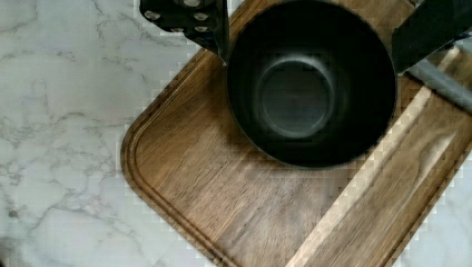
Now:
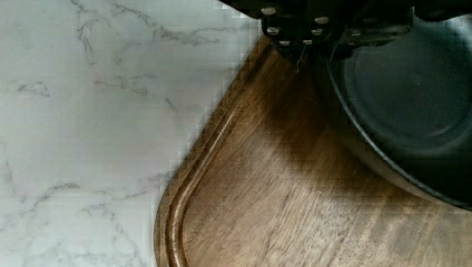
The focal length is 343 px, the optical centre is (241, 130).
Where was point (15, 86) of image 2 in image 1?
[55, 51]
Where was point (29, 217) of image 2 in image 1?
[54, 127]
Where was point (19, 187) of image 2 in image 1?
[50, 110]
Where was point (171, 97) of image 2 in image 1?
[145, 74]
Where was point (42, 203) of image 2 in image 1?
[62, 120]
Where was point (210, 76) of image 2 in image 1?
[170, 66]
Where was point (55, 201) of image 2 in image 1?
[69, 121]
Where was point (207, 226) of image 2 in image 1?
[151, 147]
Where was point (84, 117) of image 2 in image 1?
[93, 77]
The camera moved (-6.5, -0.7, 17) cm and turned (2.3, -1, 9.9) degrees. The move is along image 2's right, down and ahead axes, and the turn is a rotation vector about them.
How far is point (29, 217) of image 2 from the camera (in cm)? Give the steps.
In image 1: (54, 127)
Lens distortion: small
With the camera's turn undone = (54, 127) rotated by (-2.3, 1, -9.9) degrees = (65, 172)
Disparity in y = 172 - 217 = -45 px
Pixels from centre = 172 - 130 = 42 px
Depth = (focal length · move down - pixels from centre · move ahead) / disparity = (343 · (-0.7) - 42 · 17) / (-45) = (-240.1 - 714) / (-45) = -954.1 / (-45) = 21.2 cm
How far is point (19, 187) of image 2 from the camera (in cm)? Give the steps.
In image 1: (50, 110)
Lens distortion: small
With the camera's turn undone = (50, 110) rotated by (-2.3, 1, -9.9) degrees = (58, 156)
Disparity in x = 58 - 19 = 39 px
Pixels from centre = 58 - 241 = -183 px
Depth = (focal length · move right - pixels from centre · move ahead) / disparity = (343 · (-6.5) - (-183) · 17) / 39 = (-2229.5 - (-3111)) / 39 = 881.5 / 39 = 22.6 cm
